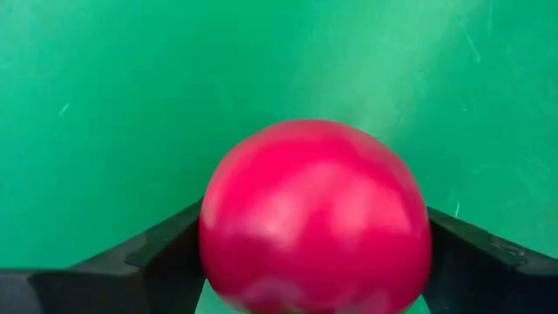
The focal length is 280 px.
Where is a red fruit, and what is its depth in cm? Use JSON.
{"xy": [316, 245], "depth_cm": 6.4}
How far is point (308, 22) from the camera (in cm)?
12.8
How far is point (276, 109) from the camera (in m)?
0.127
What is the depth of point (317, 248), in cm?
6.4
